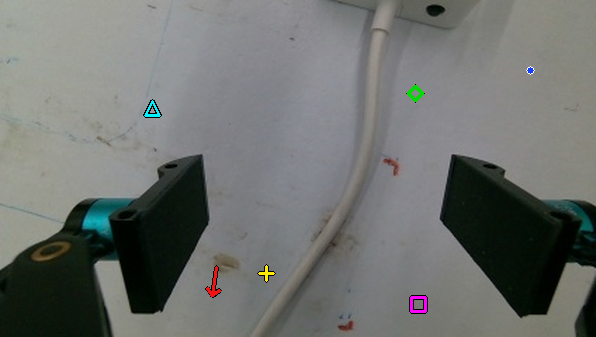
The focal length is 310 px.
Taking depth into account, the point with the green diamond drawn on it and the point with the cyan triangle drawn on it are 15.5 cm apart.
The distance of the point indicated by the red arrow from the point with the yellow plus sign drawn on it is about 3.5 cm.
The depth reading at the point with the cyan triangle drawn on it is 18.3 cm.
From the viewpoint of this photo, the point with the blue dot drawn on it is 16.9 cm away.
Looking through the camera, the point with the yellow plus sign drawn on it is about 17.8 cm away.
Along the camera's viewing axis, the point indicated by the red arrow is 18.0 cm out.
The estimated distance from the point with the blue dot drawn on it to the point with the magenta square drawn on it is 14.6 cm.
